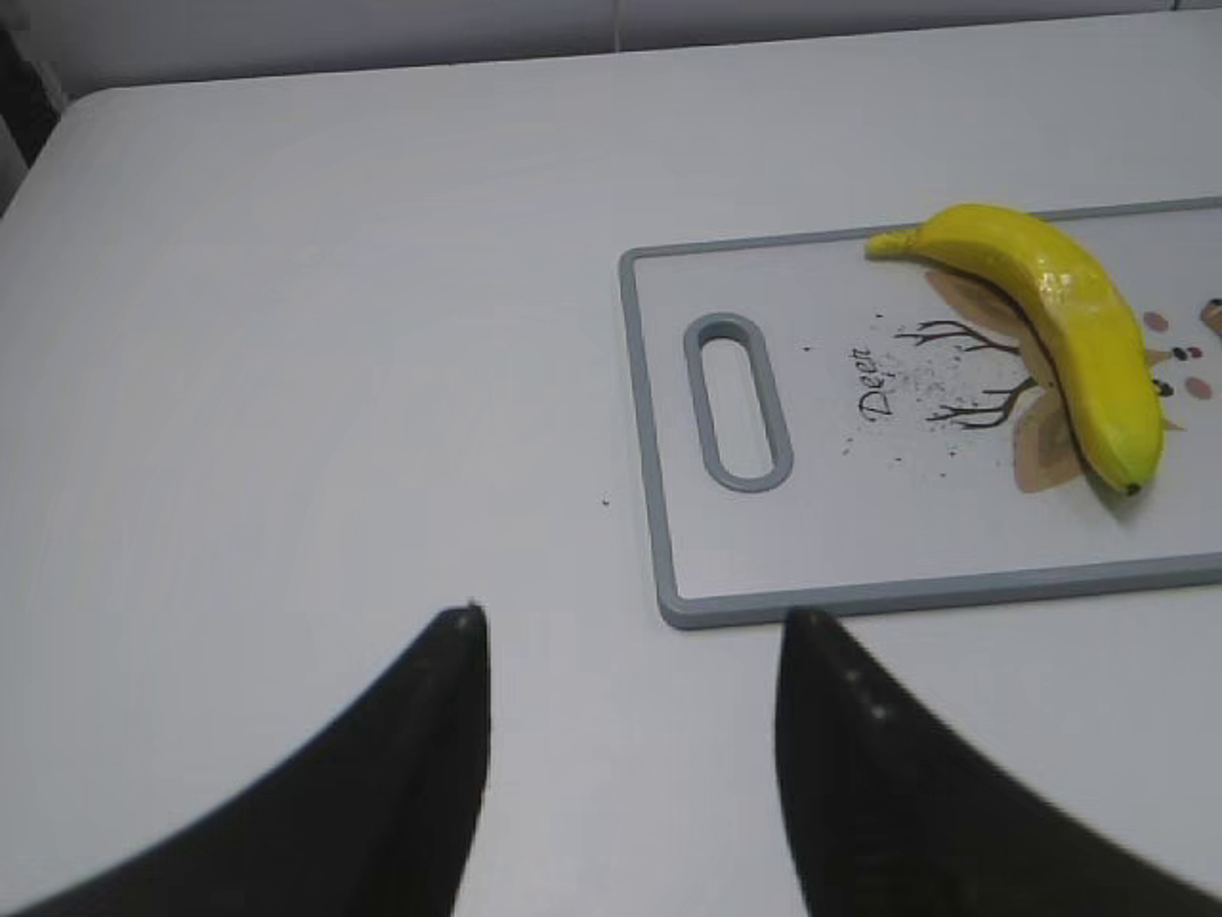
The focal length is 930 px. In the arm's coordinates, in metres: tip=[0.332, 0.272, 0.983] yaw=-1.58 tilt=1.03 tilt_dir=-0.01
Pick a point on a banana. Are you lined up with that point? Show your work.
Banana: pixel (1079, 316)
Spot straight below the gripper: below the image
Offset right in the image ≈ 0.205 m
Offset up in the image ≈ 0.258 m
Image right, in the arm's axes = (cos(yaw), sin(yaw)) = (cos(-1.58), sin(-1.58)) = (-0.009, -1.000)
Image up, in the arm's axes = (-sin(yaw), cos(yaw)) = (1.000, -0.009)
Move = offset right × image right + offset up × image up = 0.205 × (-0.009, -1.000) + 0.258 × (1.000, -0.009) = (0.256, -0.207) m
Target = tip + move = (0.332, 0.272) + (0.256, -0.207) = (0.588, 0.065) m
Distance to move = √(0.256² + (-0.207)²) = 0.329 m
Lined up (within 0.02 m)? 0.329 ≥ 0.02, so no
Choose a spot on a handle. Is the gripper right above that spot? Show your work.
Handle: pixel (718, 325)
Spot straight below the gripper: below the image
Offset right in the image ≈ 0.047 m
Offset up in the image ≈ 0.286 m
Image right, in the arm's axes = (cos(yaw), sin(yaw)) = (cos(-1.58), sin(-1.58)) = (-0.009, -1.000)
Image up, in the arm's axes = (-sin(yaw), cos(yaw)) = (1.000, -0.009)
Move = offset right × image right + offset up × image up = 0.047 × (-0.009, -1.000) + 0.286 × (1.000, -0.009) = (0.286, -0.050) m
Target = tip + move = (0.332, 0.272) + (0.286, -0.050) = (0.618, 0.222) m
Distance to move = √(0.286² + (-0.050)²) = 0.290 m
Lined up (within 0.02 m)? 0.290 ≥ 0.02, so no
